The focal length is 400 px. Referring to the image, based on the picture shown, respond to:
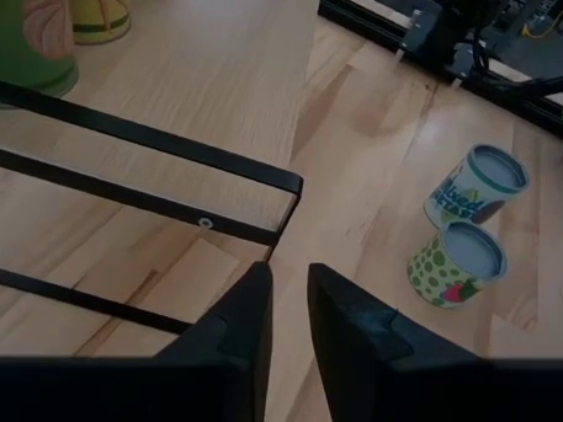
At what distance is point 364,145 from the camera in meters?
0.516

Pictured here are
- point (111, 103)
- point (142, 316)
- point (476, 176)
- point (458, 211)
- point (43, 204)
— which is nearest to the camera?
point (111, 103)

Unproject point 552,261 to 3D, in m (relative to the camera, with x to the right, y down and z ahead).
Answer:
(0.316, 0.059, 0.480)

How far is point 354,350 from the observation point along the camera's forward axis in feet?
0.237

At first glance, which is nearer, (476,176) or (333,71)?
(476,176)

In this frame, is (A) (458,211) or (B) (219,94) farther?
(A) (458,211)

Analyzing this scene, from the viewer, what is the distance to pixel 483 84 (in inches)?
27.32

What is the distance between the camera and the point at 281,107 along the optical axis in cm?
25.9

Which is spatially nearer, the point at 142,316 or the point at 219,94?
the point at 219,94

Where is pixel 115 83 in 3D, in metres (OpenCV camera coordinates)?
(-0.098, -0.075, 0.228)

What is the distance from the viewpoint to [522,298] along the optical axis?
428 millimetres

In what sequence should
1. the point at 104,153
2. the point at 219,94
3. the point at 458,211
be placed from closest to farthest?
the point at 104,153, the point at 219,94, the point at 458,211

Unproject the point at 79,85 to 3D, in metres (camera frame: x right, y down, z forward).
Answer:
(-0.114, -0.071, 0.218)

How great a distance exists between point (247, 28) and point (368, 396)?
0.303 meters

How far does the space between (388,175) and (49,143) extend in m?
0.390

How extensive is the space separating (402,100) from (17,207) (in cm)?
52.9

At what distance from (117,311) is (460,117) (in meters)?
0.573

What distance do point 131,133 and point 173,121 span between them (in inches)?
2.49

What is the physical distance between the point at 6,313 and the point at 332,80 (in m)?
0.502

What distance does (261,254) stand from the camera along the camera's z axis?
14.43 inches

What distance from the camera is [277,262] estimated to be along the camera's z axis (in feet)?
1.199

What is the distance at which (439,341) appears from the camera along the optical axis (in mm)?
66

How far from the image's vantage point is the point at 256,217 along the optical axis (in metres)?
0.196
